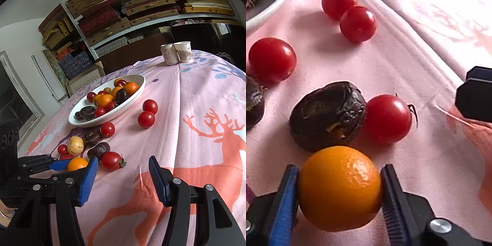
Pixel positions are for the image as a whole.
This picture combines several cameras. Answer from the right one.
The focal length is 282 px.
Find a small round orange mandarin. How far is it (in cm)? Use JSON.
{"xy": [339, 188], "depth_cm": 10.2}
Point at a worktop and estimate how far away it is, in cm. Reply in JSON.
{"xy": [434, 22], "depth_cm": 26.3}
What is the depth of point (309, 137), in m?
0.141
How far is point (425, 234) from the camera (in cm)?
7.6
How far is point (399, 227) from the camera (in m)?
0.082
